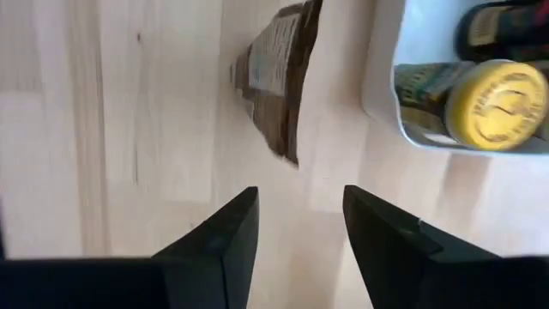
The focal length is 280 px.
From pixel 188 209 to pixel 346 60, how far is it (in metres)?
0.198

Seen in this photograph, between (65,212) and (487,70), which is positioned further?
(65,212)

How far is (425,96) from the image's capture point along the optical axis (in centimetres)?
18.9

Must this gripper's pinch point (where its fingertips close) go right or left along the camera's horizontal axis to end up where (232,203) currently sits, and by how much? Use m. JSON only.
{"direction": "left", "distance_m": 0.024}

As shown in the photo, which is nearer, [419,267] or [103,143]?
[419,267]

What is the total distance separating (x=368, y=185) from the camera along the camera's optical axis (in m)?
0.271

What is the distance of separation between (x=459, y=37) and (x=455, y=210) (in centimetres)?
16.8

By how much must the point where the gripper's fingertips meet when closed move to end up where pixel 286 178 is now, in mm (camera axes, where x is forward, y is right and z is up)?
(154, 1, -5)

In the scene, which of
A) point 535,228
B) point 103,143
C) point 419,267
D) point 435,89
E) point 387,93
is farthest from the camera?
point 535,228

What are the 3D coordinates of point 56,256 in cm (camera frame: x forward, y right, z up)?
(27.0, -21.3, -9.9)

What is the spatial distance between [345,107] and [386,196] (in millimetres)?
99

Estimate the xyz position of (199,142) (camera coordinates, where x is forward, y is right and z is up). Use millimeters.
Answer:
(249, -67, 10)

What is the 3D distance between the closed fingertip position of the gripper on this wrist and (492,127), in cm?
11.4

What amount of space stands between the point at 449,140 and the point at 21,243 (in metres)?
0.379

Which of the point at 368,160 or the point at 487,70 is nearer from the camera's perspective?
the point at 487,70

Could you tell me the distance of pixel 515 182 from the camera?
0.926ft

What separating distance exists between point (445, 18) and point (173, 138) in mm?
253

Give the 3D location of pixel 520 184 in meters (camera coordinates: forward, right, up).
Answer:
(0.283, 0.251, -0.031)

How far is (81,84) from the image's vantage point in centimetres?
22.9

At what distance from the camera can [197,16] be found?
22.1 centimetres

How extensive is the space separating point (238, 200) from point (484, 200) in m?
0.302

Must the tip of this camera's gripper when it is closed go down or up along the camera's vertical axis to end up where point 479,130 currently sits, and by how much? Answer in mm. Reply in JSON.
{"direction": "up", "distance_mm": 31}

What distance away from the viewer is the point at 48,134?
0.782 feet

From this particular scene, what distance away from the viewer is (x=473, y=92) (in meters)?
0.148

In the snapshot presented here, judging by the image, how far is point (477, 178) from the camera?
27.8cm

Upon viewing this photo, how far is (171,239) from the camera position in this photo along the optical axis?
0.273 metres

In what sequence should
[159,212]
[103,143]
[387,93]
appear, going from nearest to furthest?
[387,93] < [103,143] < [159,212]
